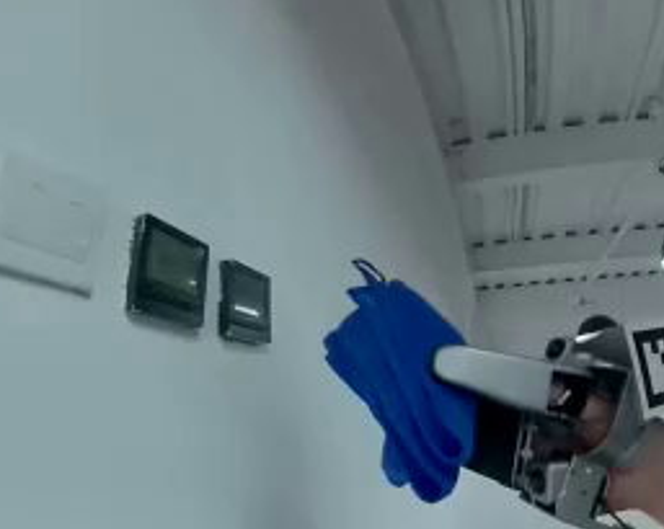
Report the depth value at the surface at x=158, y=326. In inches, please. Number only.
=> 12.8
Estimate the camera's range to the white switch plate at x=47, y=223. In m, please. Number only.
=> 0.239
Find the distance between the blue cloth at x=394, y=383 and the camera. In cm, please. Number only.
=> 22.9
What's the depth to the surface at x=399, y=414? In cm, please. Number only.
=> 22.4
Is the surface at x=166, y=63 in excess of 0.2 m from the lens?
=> Yes
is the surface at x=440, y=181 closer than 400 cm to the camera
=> Yes
